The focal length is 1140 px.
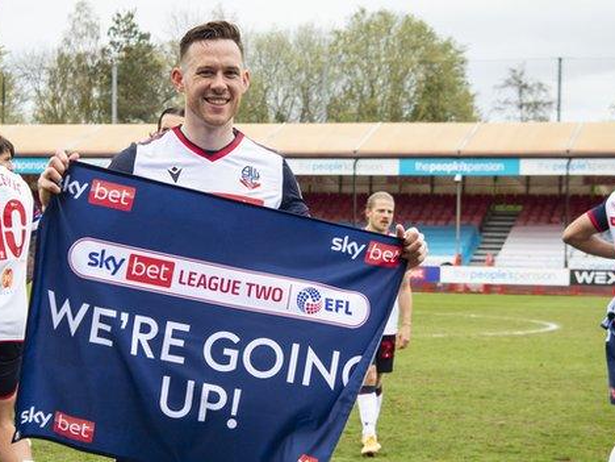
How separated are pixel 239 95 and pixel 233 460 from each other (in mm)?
1230

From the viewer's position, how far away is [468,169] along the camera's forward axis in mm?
42023

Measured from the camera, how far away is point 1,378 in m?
6.16

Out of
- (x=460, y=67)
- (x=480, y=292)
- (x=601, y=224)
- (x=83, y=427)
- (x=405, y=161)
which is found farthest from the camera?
(x=460, y=67)

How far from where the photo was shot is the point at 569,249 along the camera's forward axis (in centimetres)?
4006

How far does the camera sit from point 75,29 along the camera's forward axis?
74.2 meters

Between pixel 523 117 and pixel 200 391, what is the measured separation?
2573 inches

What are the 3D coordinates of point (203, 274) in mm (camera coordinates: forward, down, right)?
(3908, 148, -356)

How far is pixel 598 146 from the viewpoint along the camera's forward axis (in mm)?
41157

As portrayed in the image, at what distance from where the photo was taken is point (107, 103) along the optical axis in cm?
7268

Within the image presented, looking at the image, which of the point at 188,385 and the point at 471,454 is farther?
the point at 471,454

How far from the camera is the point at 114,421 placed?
3860mm

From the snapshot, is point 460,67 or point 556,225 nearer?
point 556,225

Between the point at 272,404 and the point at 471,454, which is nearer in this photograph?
the point at 272,404

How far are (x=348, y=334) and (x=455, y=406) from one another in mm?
7487

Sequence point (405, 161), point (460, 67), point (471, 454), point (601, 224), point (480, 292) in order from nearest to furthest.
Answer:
point (601, 224)
point (471, 454)
point (480, 292)
point (405, 161)
point (460, 67)

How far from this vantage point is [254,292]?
3.93 m

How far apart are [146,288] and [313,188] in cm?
4655

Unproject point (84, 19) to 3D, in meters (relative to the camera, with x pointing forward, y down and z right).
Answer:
(74.47, -13.74, -14.46)

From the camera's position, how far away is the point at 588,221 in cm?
685

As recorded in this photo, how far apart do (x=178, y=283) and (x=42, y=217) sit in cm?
51

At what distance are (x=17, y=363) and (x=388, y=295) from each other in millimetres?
2857

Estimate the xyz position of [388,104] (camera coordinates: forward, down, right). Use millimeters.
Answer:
(67673, -7480, 4791)
